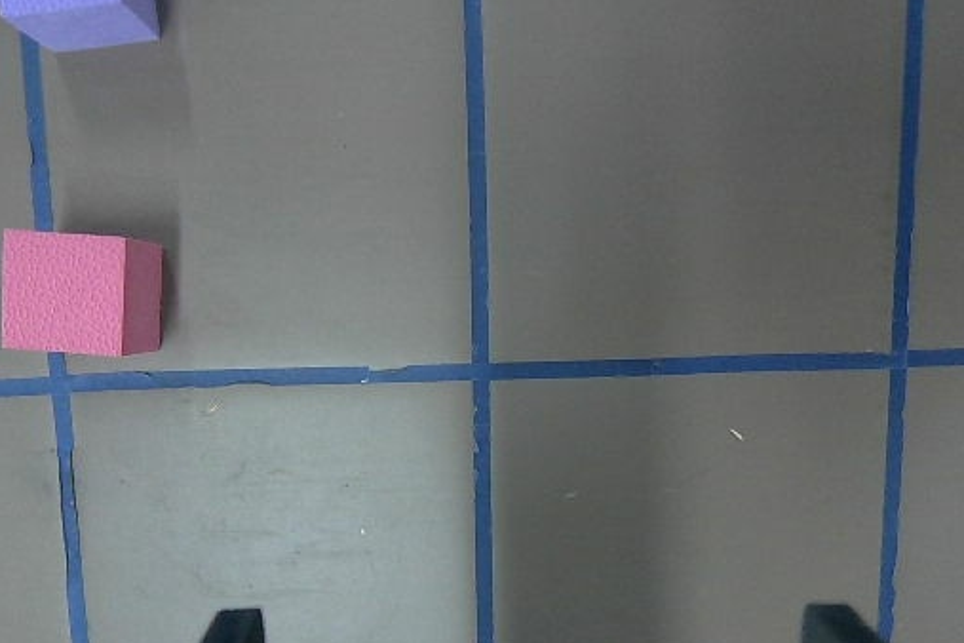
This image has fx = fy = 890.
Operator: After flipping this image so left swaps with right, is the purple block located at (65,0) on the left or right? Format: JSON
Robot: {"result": "right"}
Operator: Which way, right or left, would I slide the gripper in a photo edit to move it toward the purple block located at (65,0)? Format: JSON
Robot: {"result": "left"}
